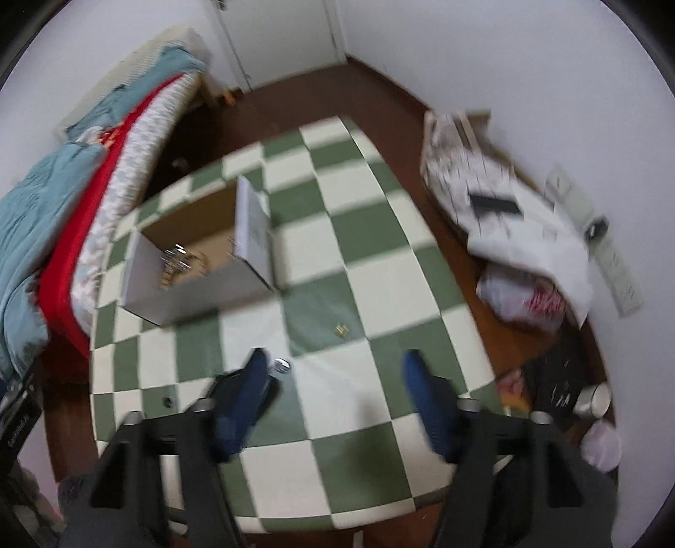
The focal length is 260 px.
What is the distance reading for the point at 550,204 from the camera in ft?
1.700

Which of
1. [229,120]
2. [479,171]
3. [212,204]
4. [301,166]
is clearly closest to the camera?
[212,204]

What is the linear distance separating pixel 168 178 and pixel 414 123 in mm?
1423

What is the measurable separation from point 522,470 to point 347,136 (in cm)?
44.9

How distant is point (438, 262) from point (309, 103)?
1.542 metres

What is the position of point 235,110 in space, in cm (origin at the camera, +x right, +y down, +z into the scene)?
(-74.0, -129.9, 149.5)

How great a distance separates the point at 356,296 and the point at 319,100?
1564mm

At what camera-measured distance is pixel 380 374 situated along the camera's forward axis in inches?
8.80

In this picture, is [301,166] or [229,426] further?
[301,166]

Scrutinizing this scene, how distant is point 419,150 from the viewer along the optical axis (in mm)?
972

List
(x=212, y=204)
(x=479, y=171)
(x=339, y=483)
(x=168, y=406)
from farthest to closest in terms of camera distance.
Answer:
(x=479, y=171) → (x=212, y=204) → (x=168, y=406) → (x=339, y=483)

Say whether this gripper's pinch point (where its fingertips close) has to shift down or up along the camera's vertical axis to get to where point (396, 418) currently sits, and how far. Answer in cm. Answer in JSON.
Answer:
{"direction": "down", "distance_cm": 8.0}

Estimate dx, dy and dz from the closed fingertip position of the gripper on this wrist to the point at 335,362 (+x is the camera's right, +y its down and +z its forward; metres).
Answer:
(-0.002, 0.034, 0.106)

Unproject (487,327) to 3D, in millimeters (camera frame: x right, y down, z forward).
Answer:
(418, 112, 626)

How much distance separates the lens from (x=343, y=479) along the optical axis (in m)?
0.186

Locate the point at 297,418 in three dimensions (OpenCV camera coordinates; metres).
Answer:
(-0.035, 0.122, 0.218)

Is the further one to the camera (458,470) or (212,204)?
(212,204)

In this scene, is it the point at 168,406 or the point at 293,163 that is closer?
the point at 168,406

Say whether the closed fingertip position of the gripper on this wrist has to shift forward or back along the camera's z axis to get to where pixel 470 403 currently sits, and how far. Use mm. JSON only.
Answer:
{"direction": "back", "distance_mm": 55}

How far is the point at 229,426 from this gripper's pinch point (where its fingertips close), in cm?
7.2

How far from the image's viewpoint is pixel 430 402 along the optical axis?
0.080 m

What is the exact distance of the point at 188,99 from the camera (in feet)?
3.389

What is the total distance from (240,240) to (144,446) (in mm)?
196

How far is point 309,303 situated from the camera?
0.265 metres

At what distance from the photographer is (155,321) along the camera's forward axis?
272 millimetres

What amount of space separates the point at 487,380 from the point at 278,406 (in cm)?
19.9

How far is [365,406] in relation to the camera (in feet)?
0.700
